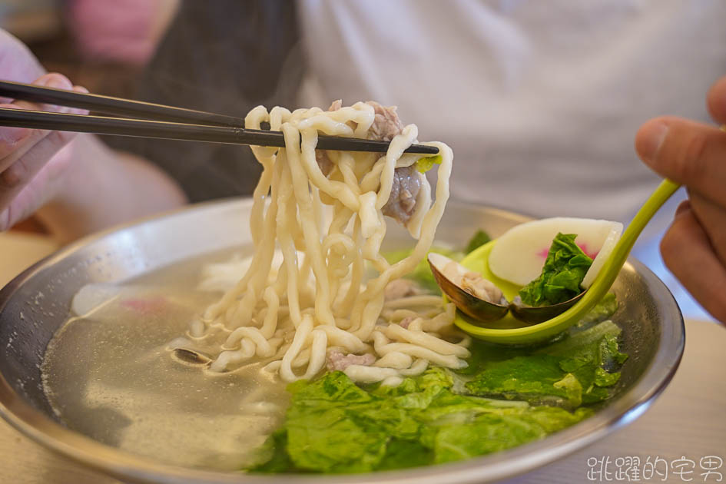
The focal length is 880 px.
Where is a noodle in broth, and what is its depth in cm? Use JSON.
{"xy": [333, 259], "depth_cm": 32.2}
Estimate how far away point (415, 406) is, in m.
0.271
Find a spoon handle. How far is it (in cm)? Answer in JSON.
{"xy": [624, 248], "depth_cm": 28.8}
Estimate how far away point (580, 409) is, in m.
0.268
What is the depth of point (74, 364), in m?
0.301
